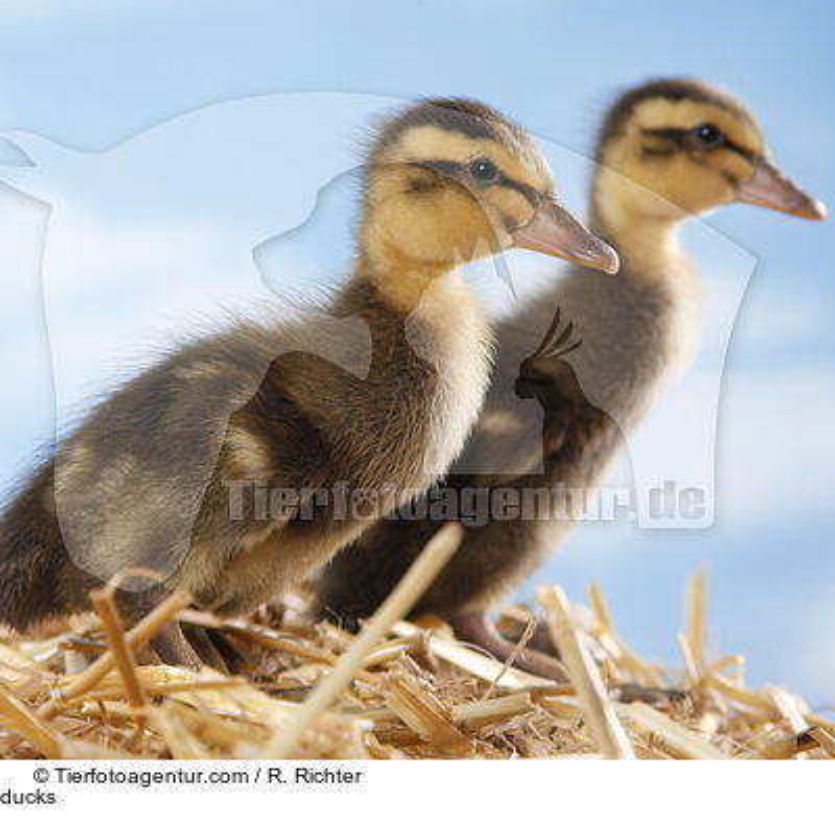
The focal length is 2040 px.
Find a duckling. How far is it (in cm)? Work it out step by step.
Position in the image: (293, 399)
Endpoints: (11, 625), (550, 174)
Size in pixels = sqrt((550 - 11)^2 + (625 - 174)^2) = 703 px
Actual size ≈ 16.3 cm
Distance = focal length * actual size / size in pixels = 2040 * 16.3 / 703 = 47.3 cm
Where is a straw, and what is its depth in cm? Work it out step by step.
Position in the image: (370, 637)
Endpoints: (272, 758), (460, 527)
Size in pixels = sqrt((460 - 272)^2 + (758 - 527)^2) = 298 px
Actual size ≈ 5.5 cm
Distance = focal length * actual size / size in pixels = 2040 * 5.5 / 298 = 37.7 cm
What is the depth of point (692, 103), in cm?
59.5
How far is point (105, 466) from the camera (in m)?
0.456
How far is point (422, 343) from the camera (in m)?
0.484
